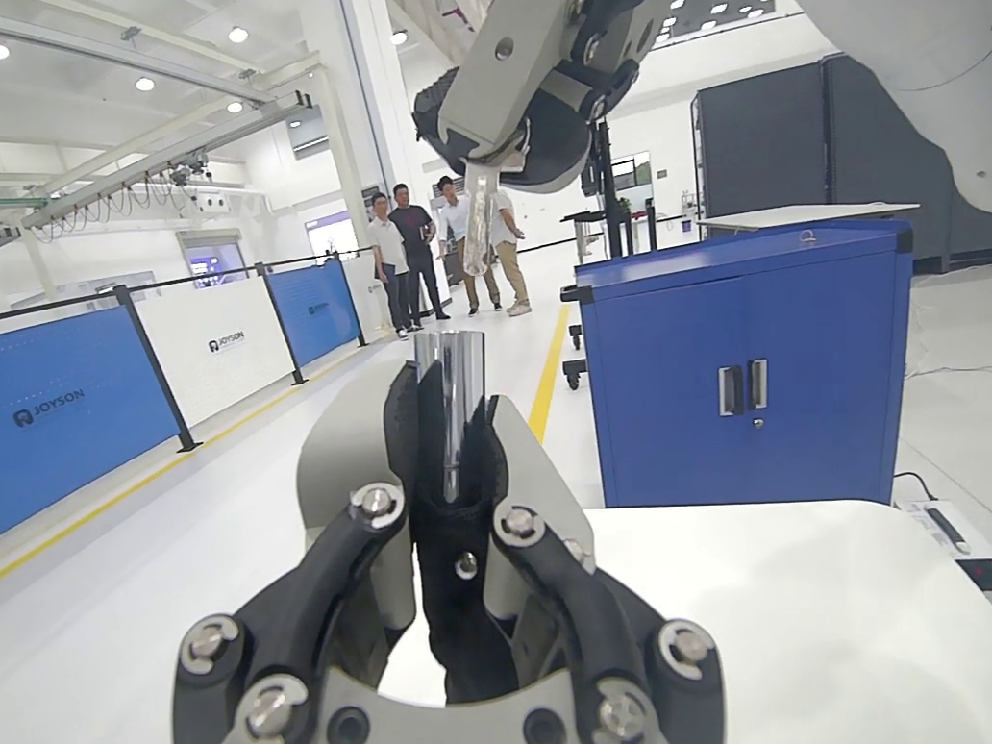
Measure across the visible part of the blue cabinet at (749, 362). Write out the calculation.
Physical size ≈ 62.9 cm
Edge pixels: (588, 366), (903, 360)
Size in pixels = √((903 − 588)² + (366 − 360)²) = 315 px
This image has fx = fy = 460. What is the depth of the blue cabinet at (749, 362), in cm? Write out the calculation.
Distance = focal length × physical size ÷ size in pixels = 460 × 62.9 ÷ 315 = 91.9 cm
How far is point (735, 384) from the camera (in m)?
0.981
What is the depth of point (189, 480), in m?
2.773
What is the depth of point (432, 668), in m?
0.406
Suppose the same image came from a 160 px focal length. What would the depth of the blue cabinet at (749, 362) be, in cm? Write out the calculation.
Distance = focal length × physical size ÷ size in pixels = 160 × 62.9 ÷ 315 = 31.9 cm
